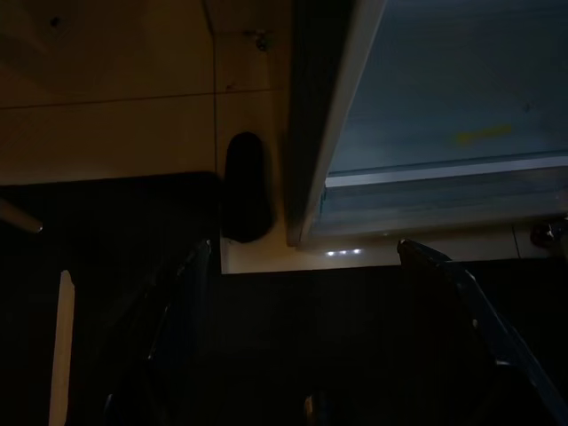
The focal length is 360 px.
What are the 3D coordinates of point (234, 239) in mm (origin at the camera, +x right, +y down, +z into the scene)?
(-95, 48, 665)

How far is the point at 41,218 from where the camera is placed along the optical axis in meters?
0.68

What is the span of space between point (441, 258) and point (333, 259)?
0.56 m

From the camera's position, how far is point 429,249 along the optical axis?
102mm

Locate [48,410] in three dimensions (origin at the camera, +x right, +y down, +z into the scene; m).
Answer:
(-0.399, 0.332, 0.601)

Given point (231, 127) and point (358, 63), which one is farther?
point (231, 127)

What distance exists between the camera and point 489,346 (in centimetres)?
6.6

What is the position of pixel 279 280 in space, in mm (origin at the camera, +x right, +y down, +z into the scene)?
(-13, 122, 645)

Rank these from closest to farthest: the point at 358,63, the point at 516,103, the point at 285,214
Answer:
the point at 358,63 < the point at 516,103 < the point at 285,214

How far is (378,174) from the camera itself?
1.294 ft

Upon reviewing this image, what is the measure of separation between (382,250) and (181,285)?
23.87 inches

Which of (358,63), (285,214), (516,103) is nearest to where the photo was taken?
(358,63)

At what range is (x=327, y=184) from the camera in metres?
0.39

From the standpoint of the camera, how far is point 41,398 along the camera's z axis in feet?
1.99

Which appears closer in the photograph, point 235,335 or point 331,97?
point 331,97

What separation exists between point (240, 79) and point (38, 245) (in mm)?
507

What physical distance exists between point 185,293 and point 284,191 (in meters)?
0.60

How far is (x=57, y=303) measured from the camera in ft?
2.11

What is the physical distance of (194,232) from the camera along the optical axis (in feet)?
2.20

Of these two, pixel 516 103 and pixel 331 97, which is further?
pixel 516 103

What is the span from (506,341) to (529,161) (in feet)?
1.33

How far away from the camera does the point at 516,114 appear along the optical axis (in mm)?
556

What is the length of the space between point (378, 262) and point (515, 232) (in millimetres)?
262
